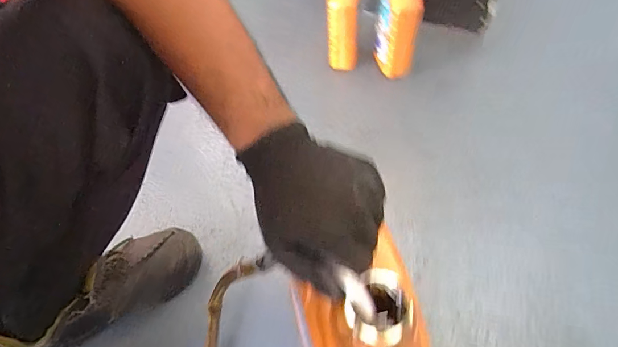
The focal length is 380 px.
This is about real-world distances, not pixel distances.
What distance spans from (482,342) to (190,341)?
40.1 centimetres

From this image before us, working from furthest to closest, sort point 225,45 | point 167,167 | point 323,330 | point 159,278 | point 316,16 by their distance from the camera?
point 316,16 → point 167,167 → point 159,278 → point 323,330 → point 225,45

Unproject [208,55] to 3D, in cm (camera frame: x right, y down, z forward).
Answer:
(-7.6, -8.8, 27.3)

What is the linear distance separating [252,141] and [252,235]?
0.365 m

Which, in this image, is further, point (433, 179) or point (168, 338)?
point (433, 179)

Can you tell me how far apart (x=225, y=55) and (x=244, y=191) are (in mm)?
431

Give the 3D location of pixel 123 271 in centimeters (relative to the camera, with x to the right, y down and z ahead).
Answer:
(-25.4, 13.4, 50.7)

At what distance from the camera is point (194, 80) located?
0.947 feet

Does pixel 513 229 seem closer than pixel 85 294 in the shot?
No

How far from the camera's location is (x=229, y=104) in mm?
287

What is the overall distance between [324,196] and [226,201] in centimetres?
41.8

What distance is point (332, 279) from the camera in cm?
27.7

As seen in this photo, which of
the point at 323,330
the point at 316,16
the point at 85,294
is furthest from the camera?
the point at 316,16

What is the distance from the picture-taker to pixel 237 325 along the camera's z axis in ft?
1.713

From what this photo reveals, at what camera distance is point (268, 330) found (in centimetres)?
52.1

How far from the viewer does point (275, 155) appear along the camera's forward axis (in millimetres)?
294

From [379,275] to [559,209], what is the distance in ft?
1.762

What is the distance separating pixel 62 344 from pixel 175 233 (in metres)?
0.204

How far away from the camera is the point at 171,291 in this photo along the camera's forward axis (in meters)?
0.546

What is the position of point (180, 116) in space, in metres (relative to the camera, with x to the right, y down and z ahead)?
(-0.269, -0.119, 0.764)

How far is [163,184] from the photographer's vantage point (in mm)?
684

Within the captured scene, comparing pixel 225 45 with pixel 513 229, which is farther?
pixel 513 229

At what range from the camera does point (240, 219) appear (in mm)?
649
